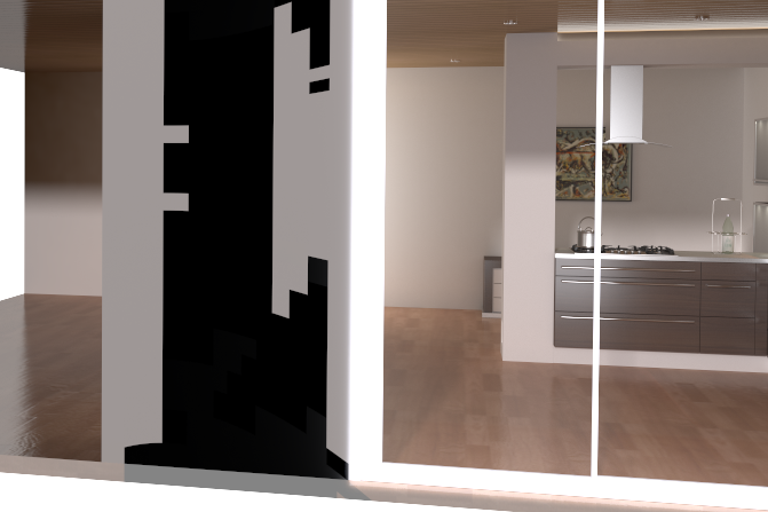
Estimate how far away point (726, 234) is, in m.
8.258
